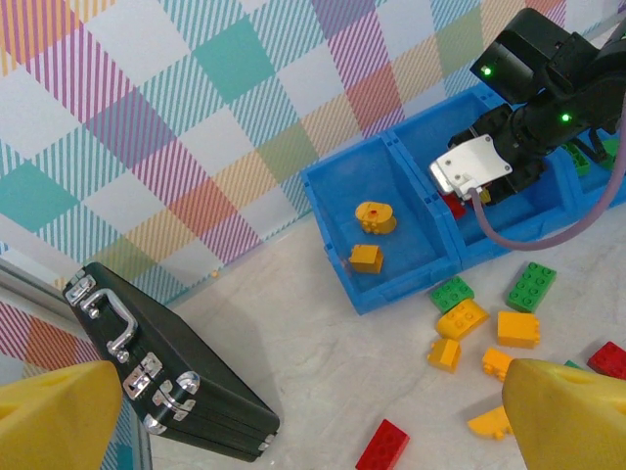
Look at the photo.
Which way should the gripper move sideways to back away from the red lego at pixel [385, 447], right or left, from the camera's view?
left

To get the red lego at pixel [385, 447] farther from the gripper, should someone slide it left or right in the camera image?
right

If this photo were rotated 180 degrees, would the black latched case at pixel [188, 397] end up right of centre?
yes

